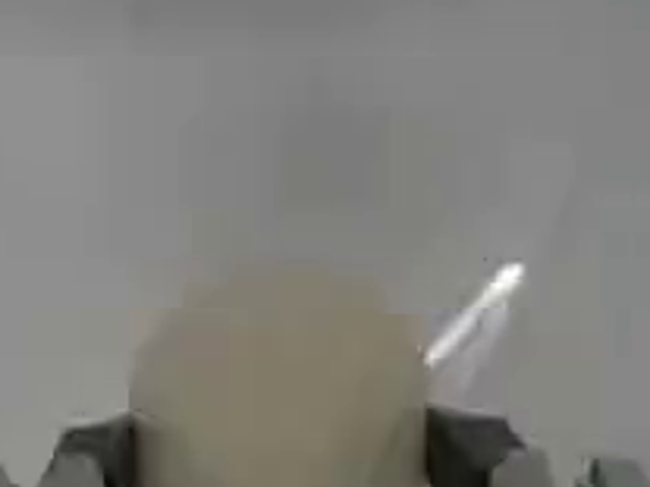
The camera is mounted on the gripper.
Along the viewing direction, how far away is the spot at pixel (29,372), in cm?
roughly 27.9cm
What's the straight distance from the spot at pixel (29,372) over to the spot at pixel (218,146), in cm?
roughly 8.2cm
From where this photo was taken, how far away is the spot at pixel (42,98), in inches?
roughly 10.5in
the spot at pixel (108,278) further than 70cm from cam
no
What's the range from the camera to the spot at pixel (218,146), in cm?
roughly 29.2cm
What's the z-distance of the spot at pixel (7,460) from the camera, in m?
roughly 0.280m
